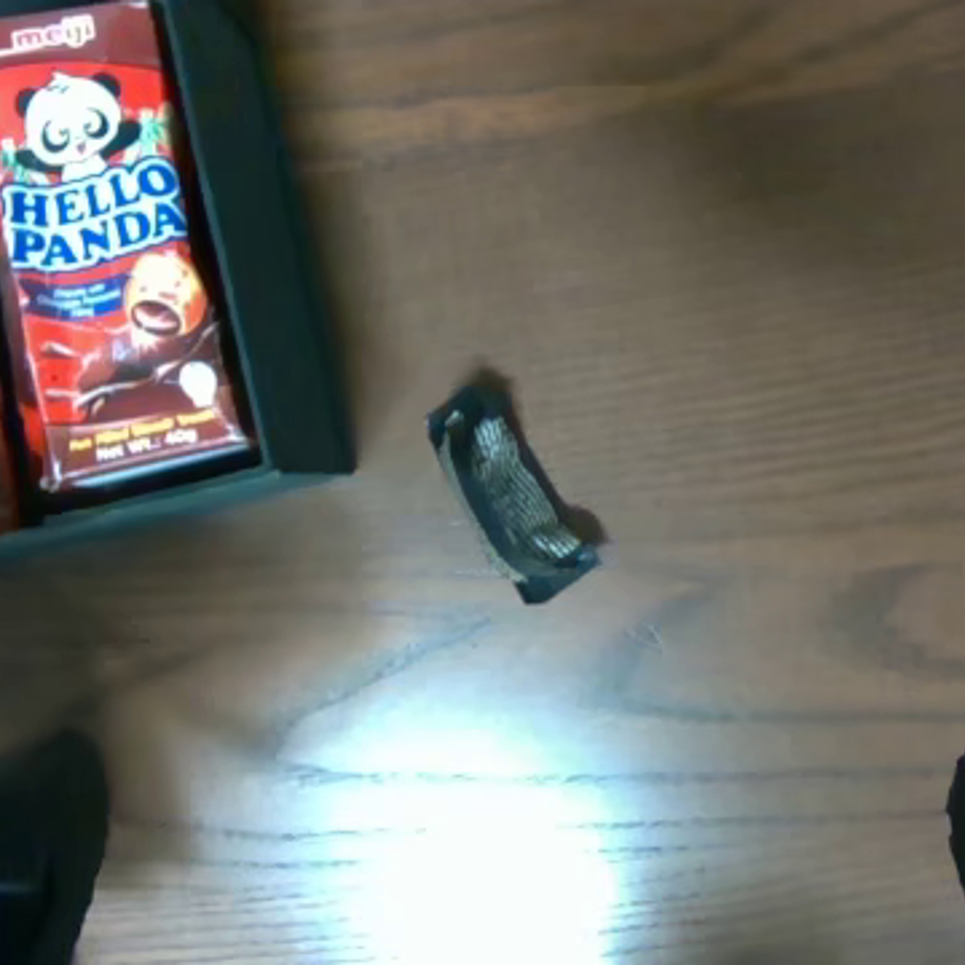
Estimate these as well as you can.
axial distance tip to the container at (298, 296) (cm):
24.7
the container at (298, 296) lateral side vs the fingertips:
left
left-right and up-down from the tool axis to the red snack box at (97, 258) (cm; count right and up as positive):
-12.8, 2.4
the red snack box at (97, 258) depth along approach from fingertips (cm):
18.7
